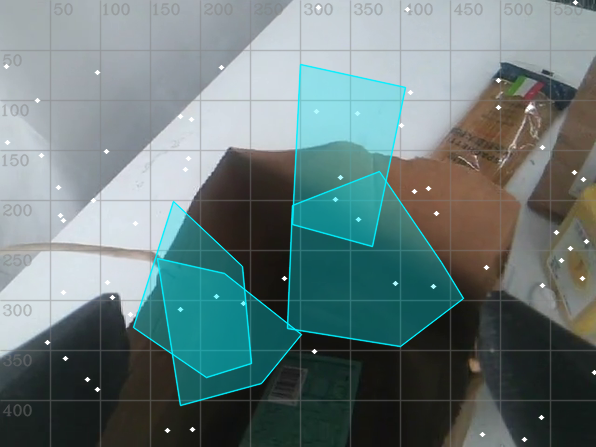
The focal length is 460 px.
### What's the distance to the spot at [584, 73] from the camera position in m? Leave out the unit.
0.550

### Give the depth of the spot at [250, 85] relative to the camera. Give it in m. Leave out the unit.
0.678

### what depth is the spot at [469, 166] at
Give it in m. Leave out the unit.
0.493

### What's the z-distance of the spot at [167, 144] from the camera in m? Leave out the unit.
0.647

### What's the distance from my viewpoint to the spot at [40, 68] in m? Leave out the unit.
0.544

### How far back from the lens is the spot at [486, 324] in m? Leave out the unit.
0.115

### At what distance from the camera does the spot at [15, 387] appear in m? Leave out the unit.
0.076

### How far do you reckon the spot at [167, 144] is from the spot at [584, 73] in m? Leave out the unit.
0.538

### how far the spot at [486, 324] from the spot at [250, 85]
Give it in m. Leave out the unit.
0.609

